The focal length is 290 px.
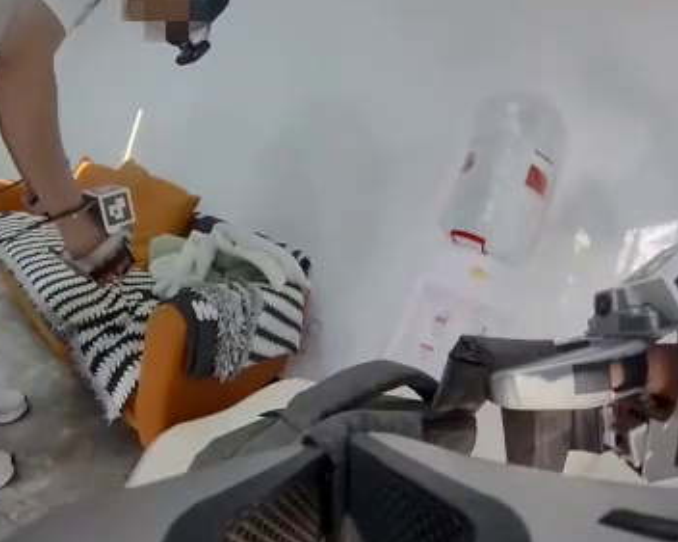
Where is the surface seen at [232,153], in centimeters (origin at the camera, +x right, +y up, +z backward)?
(-46.1, 52.2, -118.5)

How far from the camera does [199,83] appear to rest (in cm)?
122.6

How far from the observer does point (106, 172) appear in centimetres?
117.4

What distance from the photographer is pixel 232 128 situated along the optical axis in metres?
1.183

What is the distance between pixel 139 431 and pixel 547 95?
1.599 meters

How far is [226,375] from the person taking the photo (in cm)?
56.9

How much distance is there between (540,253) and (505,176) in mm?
375

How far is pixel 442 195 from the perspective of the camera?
0.965 m

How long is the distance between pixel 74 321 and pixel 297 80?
1175mm

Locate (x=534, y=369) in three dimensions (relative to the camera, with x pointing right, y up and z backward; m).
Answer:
(0.117, -0.056, -0.149)

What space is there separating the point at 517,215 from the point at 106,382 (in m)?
1.063

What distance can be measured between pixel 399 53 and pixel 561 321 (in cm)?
114.9

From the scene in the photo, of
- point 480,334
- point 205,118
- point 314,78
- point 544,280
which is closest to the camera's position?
point 480,334

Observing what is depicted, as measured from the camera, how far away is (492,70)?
90.0 centimetres

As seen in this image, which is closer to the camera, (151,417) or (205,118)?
(151,417)

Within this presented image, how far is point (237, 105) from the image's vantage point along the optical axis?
1173mm

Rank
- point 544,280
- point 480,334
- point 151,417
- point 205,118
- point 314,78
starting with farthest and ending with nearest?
1. point 205,118
2. point 314,78
3. point 544,280
4. point 480,334
5. point 151,417

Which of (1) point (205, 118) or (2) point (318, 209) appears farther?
(1) point (205, 118)

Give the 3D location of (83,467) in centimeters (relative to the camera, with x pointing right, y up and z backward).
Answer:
(-66.4, -50.4, -49.6)

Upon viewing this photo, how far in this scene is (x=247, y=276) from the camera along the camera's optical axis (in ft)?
2.610

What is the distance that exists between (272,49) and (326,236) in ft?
2.963

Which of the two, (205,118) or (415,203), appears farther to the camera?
(205,118)

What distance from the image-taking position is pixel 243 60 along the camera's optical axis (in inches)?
45.70
